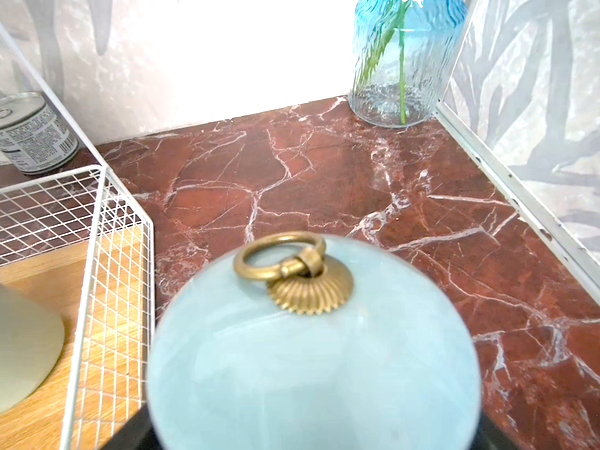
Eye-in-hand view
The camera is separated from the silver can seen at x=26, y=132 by thirteen inches.
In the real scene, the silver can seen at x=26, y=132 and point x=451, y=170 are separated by twenty inches, point to point.
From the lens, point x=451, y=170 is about twelve inches away.
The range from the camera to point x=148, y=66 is fourteen inches.
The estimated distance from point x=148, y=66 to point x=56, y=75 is four inches.
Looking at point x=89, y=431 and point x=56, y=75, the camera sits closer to point x=89, y=431.
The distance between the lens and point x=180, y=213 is twelve inches.
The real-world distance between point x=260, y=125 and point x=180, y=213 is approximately six inches.
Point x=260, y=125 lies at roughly fifteen inches from the camera.
